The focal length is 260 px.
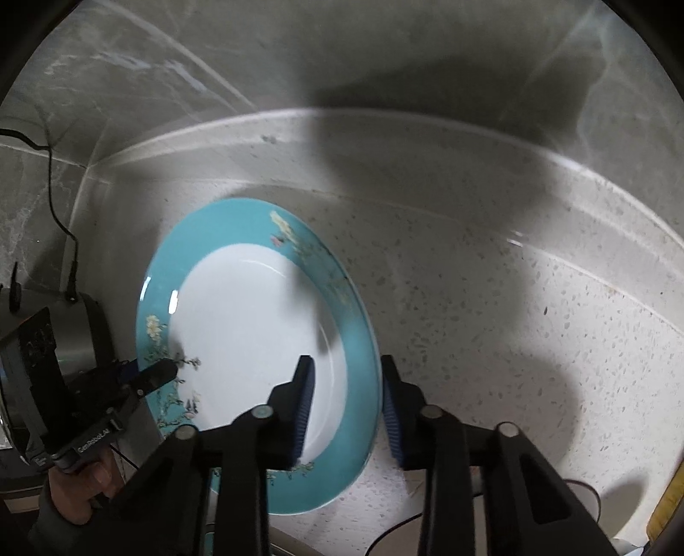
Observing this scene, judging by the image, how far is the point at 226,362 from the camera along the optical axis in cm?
16.3

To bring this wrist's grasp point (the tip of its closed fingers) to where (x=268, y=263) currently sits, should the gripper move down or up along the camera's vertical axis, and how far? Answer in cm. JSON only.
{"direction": "up", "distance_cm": 5.5}

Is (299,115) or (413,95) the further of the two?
(299,115)

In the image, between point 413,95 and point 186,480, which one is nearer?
point 186,480

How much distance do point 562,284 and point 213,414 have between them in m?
0.244

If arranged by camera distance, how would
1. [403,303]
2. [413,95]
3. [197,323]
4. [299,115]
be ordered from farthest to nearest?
1. [197,323]
2. [403,303]
3. [299,115]
4. [413,95]

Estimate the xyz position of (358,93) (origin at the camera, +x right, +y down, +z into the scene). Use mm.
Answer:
(6, -80, 82)

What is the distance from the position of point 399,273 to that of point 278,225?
2.59 inches

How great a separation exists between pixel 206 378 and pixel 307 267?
120 mm

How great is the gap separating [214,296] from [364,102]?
14.7cm

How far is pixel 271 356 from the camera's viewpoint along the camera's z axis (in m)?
0.151

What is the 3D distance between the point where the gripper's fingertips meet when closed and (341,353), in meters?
0.007

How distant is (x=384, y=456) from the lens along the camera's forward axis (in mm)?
136

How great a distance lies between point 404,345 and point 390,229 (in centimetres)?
6.1

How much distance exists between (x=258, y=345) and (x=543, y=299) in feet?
0.542

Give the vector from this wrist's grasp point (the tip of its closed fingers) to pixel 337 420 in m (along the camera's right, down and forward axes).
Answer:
(-0.005, 0.032, 0.003)

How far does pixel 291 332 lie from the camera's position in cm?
14.5

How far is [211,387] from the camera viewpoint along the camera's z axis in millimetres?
168

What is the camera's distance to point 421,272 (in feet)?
0.427

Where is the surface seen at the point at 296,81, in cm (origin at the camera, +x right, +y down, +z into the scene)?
(-2.0, -9.0, 8.3)

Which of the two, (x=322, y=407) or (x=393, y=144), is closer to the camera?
(x=393, y=144)

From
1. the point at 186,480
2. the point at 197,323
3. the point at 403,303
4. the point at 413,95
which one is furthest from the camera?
the point at 197,323

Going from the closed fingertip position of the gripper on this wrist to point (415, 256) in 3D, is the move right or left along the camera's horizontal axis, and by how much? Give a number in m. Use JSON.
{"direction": "right", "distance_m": 0.036}

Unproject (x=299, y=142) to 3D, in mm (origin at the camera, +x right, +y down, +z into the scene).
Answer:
(-24, -81, 122)

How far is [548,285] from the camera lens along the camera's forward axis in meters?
0.106

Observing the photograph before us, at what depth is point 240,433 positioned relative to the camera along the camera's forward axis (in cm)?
6.1

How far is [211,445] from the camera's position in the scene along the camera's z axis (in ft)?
0.194
